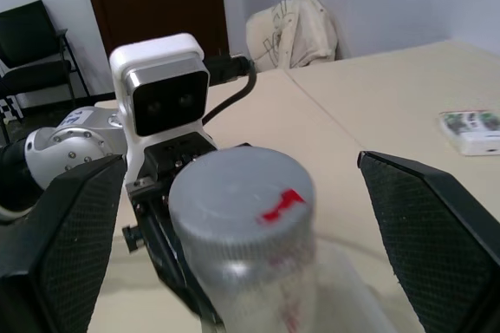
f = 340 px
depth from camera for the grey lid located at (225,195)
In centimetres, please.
It's roughly 10.8 centimetres from the lens.
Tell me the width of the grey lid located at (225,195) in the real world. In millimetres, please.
Something like 46 millimetres.
